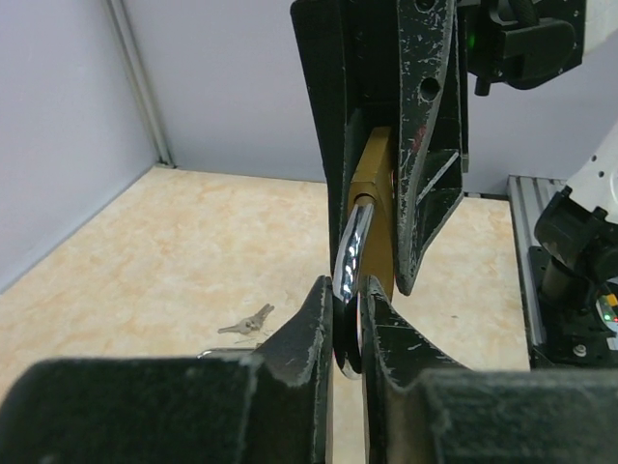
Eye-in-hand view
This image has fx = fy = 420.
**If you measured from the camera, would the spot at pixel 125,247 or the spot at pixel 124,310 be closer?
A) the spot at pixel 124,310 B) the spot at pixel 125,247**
A)

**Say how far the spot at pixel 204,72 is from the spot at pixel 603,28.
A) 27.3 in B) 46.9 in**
A)

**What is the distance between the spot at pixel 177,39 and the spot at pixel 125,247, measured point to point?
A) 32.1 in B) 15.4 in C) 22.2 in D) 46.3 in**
B)

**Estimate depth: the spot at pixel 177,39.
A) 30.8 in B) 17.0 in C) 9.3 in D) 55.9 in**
A)

